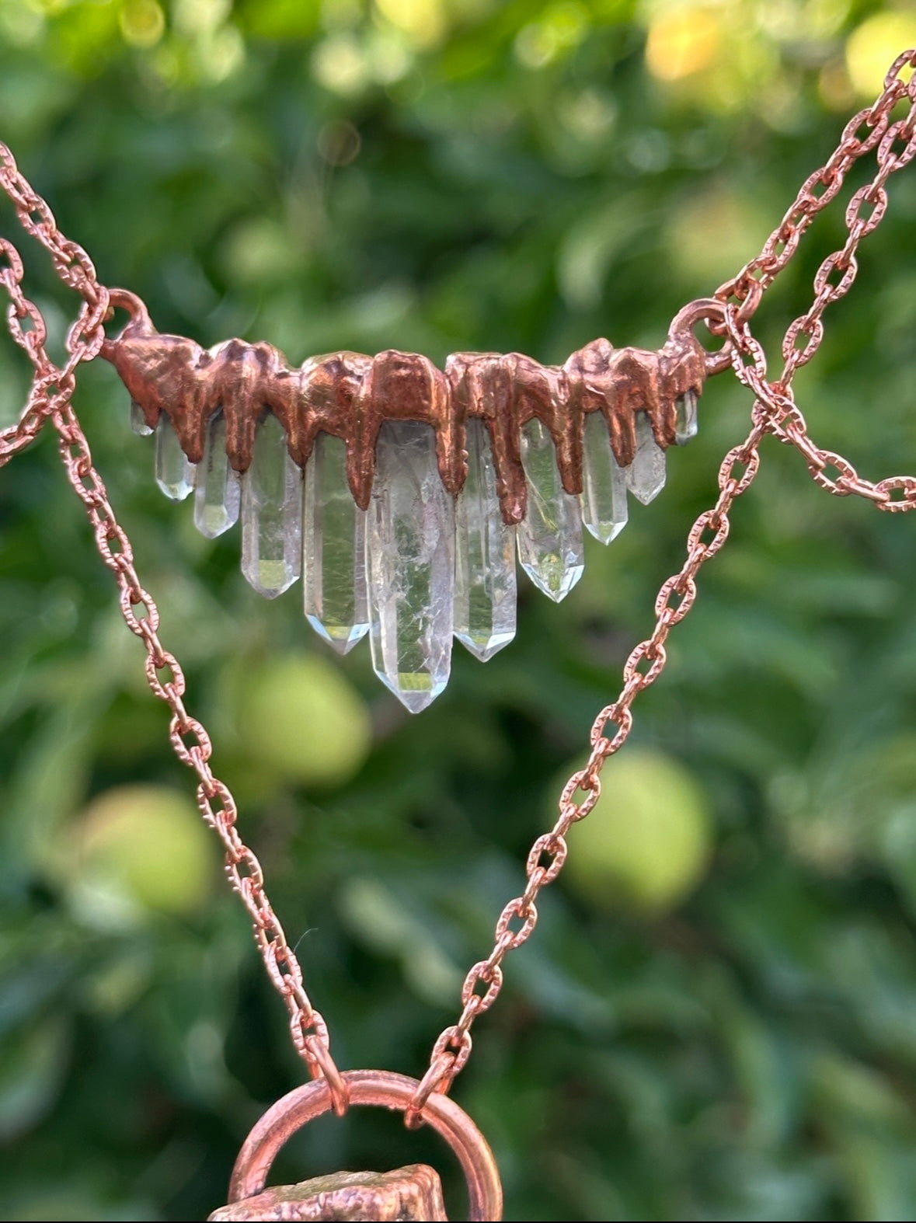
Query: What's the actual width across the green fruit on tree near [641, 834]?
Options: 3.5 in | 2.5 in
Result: 2.5 in
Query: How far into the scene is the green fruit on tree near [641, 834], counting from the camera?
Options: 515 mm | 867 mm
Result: 867 mm
